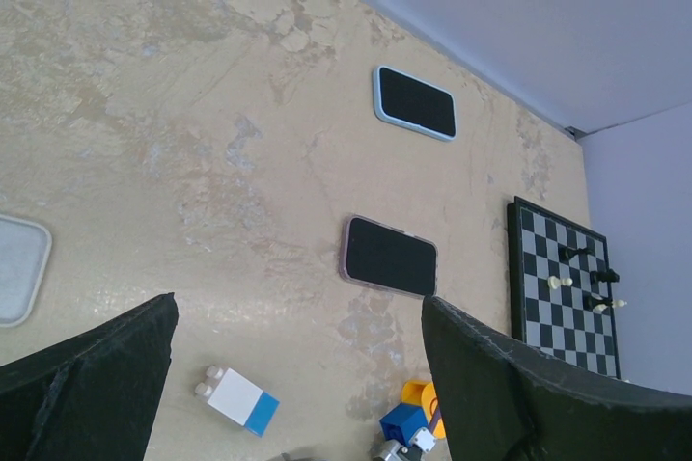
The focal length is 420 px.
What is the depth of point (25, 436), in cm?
7.1
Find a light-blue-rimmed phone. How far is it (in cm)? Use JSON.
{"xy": [414, 101], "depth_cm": 56.8}
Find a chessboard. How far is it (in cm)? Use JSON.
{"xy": [547, 328], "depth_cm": 63.8}
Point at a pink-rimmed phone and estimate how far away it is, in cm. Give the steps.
Location: (389, 257)
Edge pixels: (381, 289), (397, 229)
Span in the image = sqrt((397 - 381)^2 + (289 - 229)^2) = 62 px
True span ≈ 7.8 cm
Distance from the camera = focal length * true span / span in the image = 420 * 7.8 / 62 = 52.8 cm
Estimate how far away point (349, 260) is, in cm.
45.6
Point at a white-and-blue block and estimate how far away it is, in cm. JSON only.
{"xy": [239, 398], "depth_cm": 33.8}
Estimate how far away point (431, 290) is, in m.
0.522
